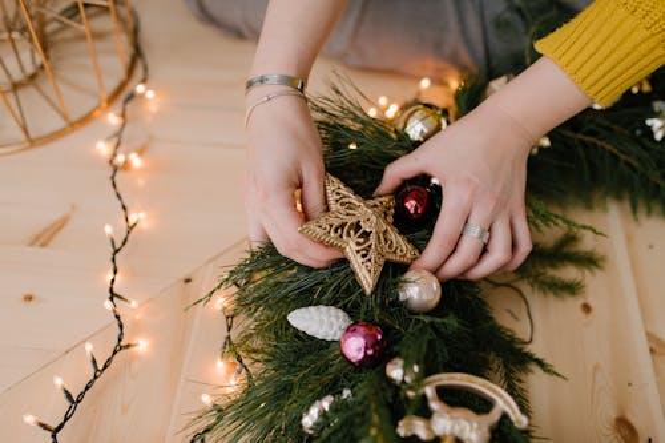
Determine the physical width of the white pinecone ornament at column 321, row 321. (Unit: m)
0.031
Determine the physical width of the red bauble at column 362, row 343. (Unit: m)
0.043
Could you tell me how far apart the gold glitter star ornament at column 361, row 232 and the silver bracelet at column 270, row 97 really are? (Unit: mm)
191
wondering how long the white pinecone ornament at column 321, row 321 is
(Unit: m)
0.065
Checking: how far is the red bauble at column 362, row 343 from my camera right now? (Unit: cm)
89.1
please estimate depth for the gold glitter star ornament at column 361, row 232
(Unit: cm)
95.5
